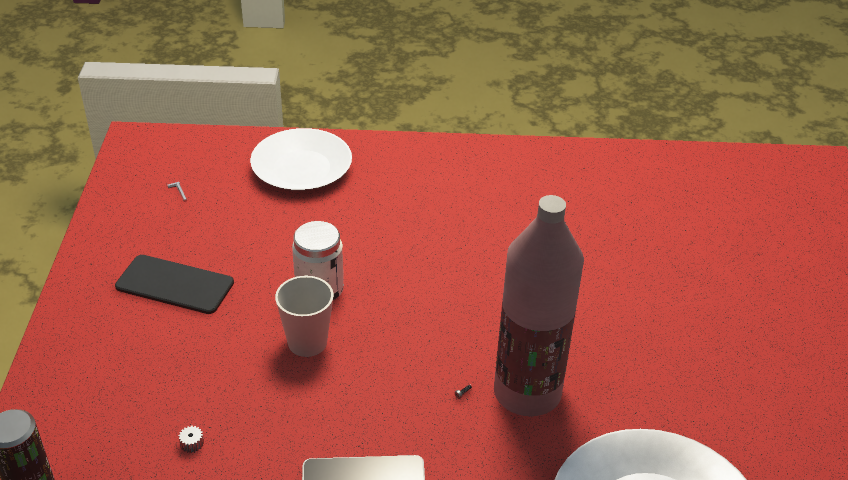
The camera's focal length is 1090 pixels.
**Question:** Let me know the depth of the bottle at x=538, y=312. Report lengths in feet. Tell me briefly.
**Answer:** About 4.1 feet.

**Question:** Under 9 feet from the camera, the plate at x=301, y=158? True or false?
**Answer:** true

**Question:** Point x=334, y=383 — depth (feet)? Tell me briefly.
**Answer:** It's about 4.6 feet away.

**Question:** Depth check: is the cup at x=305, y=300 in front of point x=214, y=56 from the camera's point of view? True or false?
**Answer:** true

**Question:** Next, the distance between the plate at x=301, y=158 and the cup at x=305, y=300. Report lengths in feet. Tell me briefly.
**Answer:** Around 1.2 feet, point to point.

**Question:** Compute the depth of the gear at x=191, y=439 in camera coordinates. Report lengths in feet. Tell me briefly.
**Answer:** 4.3 feet or so.

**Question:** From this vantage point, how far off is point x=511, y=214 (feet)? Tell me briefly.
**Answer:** Close to 5.5 feet.

